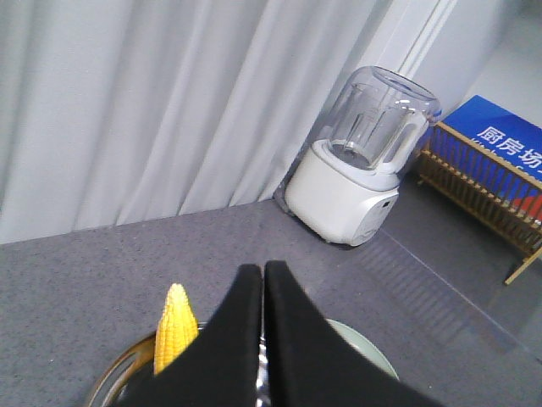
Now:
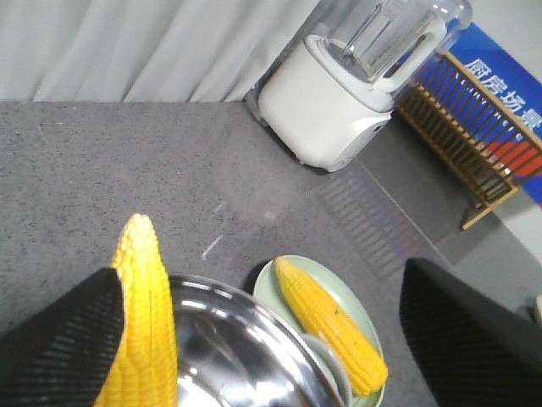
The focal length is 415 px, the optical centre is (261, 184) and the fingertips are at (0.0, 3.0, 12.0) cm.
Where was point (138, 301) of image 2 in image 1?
[177, 333]
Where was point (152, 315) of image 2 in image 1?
[186, 341]
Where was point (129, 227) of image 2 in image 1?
[170, 291]
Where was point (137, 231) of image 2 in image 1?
[175, 292]
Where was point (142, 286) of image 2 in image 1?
[179, 324]
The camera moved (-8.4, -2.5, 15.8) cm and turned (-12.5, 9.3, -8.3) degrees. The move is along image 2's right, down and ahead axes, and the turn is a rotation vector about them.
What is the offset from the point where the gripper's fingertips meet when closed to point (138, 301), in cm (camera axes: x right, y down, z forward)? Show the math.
In image 1: (177, 333)
Lens distortion: small
Corrected for the turn = (177, 333) rotated by (12.5, -9.3, 8.3) degrees = (95, 223)
Shift in y = 223 - 301 = -78 px
Pixels from centre = 223 - 184 = 39 px
Depth = (focal length × move down - pixels from centre × move ahead) / shift = (415 × (-2.5) - 39 × 15.8) / (-78) = (-1037.5 - 616.2) / (-78) = -1653.7 / (-78) = 21.2 cm
Right of the camera = (x - centre x) × depth / focal length = (138 - 261) × 21.2 / 415 = -6.3 cm
Down from the camera = (y - centre y) × depth / focal length = (301 - 184) × 21.2 / 415 = 6.0 cm
From the fingertips = (right, down, depth) - fingertips = (-6.3, 6.0, 21.2) - (0.0, 3.0, 12.0) = (-6.3, 3.0, 9.2) cm
Between the fingers? no
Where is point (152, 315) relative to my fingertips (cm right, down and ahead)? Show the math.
In image 1: (186, 341)
Lens distortion: small
Corrected for the turn = (186, 341) rotated by (12.5, -9.3, 8.3) degrees = (104, 232)
Shift in y = 232 - 315 = -83 px
Pixels from centre = 232 - 184 = 48 px
Depth = (focal length × move down - pixels from centre × move ahead) / shift = (415 × (-2.5) - 48 × 15.8) / (-83) = (-1037.5 - 758.4) / (-83) = -1795.9 / (-83) = 21.6 cm
Right of the camera = (x - centre x) × depth / focal length = (152 - 261) × 21.6 / 415 = -5.7 cm
Down from the camera = (y - centre y) × depth / focal length = (315 - 184) × 21.6 / 415 = 6.8 cm
From the fingertips = (right, down, depth) - fingertips = (-5.7, 6.8, 21.6) - (0.0, 3.0, 12.0) = (-5.7, 3.8, 9.6) cm
Between the fingers? no
